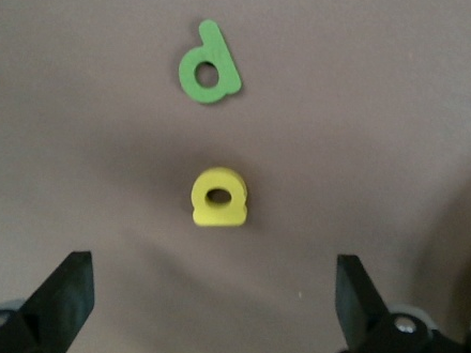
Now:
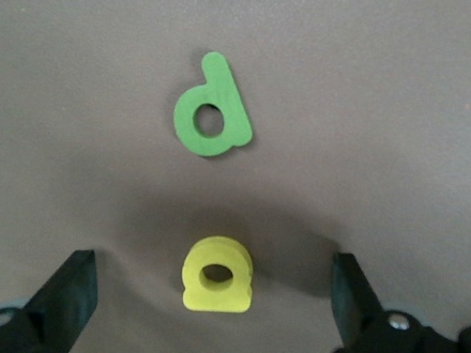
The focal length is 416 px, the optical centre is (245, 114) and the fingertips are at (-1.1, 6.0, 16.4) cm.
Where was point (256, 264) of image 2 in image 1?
[249, 186]
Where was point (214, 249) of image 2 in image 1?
[216, 177]
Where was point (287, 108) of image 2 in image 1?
[268, 62]
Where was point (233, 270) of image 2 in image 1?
[231, 192]
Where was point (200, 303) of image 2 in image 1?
[206, 220]
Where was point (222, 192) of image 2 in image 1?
[219, 131]
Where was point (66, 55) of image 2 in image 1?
[89, 27]
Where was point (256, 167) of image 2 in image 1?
[245, 110]
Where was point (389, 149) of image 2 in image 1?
[350, 92]
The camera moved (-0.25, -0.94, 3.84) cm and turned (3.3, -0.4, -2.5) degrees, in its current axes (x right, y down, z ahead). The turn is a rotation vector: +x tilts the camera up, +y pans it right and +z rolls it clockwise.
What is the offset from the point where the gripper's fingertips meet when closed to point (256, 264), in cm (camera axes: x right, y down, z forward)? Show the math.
Match in image 1: (249, 186)
Lens distortion: small
Corrected for the turn = (249, 186) rotated by (-3.3, 0.4, 2.5) degrees = (248, 211)
Disparity in y = 211 − 264 = -53 px
Pixels from centre = 211 − 114 = 97 px
Depth = (focal length × move down − pixels from centre × move ahead) / disparity = (416 × (-0.94) − 97 × 3.84) / (-53) = (-391.04 − 372.48) / (-53) = -763.52 / (-53) = 14.4 cm
Right of the camera = (x − centre x) × depth / focal length = (256 − 245) × 14.4 / 416 = 0.4 cm
Down from the camera = (y − centre y) × depth / focal length = (264 − 114) × 14.4 / 416 = 5.2 cm
From the fingertips = (right, down, depth) − fingertips = (0.4, 5.2, 14.4) − (-1.1, 6.0, 16.4) = (1.5, -0.8, -2.0) cm
Would closing now pinch that exact spot? yes
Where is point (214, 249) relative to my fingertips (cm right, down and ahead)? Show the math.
Match in image 1: (216, 177)
Lens distortion: small
Corrected for the turn = (216, 177) rotated by (-3.3, 0.4, 2.5) degrees = (215, 200)
Disparity in y = 200 − 249 = -49 px
Pixels from centre = 200 − 114 = 86 px
Depth = (focal length × move down − pixels from centre × move ahead) / disparity = (416 × (-0.94) − 86 × 3.84) / (-49) = (-391.04 − 330.24) / (-49) = -721.28 / (-49) = 14.7 cm
Right of the camera = (x − centre x) × depth / focal length = (214 − 245) × 14.7 / 416 = -1.1 cm
Down from the camera = (y − centre y) × depth / focal length = (249 − 114) × 14.7 / 416 = 4.8 cm
From the fingertips = (right, down, depth) − fingertips = (-1.1, 4.8, 14.7) − (-1.1, 6.0, 16.4) = (0.0, -1.2, -1.7) cm
Would closing now pinch that exact spot? maybe
